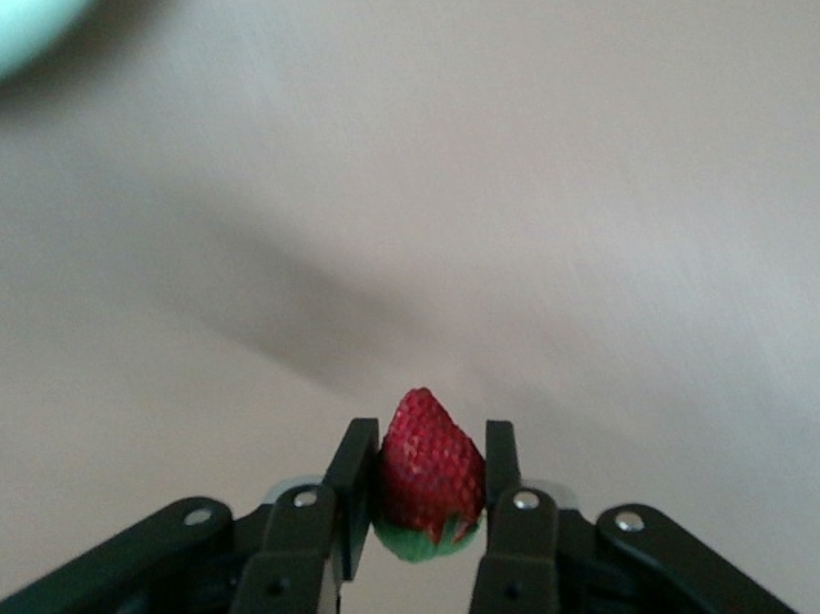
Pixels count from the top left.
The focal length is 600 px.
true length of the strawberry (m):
0.04
